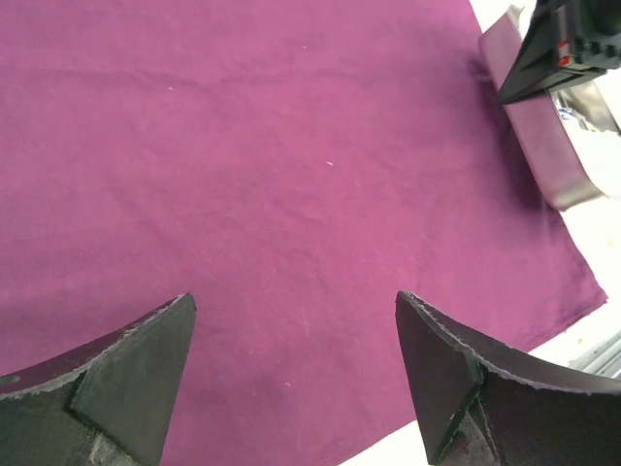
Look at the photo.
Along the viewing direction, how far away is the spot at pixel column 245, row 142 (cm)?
~29.0 cm
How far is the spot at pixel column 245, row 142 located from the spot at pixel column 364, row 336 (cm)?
~17.4 cm
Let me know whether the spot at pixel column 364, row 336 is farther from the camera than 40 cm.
no
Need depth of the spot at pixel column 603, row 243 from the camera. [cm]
~49.3 cm
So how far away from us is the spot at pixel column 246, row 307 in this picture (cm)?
~25.5 cm
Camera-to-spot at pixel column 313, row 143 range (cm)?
~31.9 cm
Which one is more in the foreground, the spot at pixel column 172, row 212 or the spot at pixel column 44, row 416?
the spot at pixel column 44, row 416
